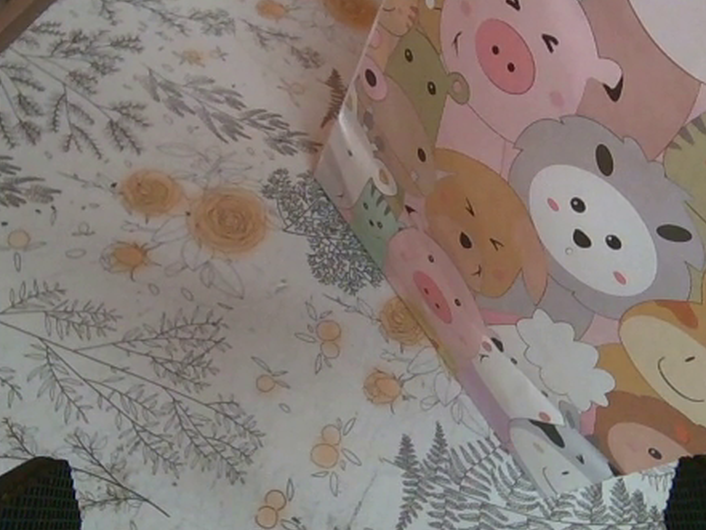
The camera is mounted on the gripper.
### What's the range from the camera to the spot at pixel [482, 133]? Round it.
22 cm

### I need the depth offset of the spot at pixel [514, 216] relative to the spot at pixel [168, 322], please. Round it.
-6 cm

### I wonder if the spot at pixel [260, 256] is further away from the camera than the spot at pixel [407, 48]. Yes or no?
yes

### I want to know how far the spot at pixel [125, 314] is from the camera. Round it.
29 cm

